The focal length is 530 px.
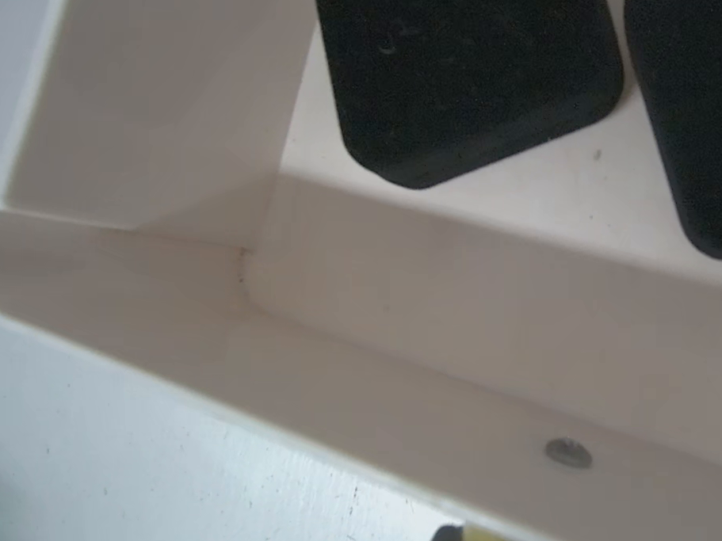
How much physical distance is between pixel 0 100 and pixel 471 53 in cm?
32.3

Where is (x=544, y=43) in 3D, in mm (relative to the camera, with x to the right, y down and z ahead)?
(39, -46, 107)

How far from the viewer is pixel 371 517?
23.0 centimetres

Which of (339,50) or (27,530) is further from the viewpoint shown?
(27,530)

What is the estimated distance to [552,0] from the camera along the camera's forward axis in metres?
0.11

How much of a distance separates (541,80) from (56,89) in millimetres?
89

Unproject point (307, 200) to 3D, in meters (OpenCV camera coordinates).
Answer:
(-0.013, -0.018, 0.157)

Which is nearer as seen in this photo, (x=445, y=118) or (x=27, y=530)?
(x=445, y=118)

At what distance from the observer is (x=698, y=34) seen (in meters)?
0.09

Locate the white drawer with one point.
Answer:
[458, 366]

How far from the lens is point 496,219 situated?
132 mm

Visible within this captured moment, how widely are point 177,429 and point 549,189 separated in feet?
0.72

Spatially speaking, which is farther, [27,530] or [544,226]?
[27,530]

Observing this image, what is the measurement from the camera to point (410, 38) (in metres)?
0.12

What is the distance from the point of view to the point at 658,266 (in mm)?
110

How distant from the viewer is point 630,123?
0.12 metres

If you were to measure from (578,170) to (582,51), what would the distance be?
0.03 metres

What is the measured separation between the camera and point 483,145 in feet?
0.38
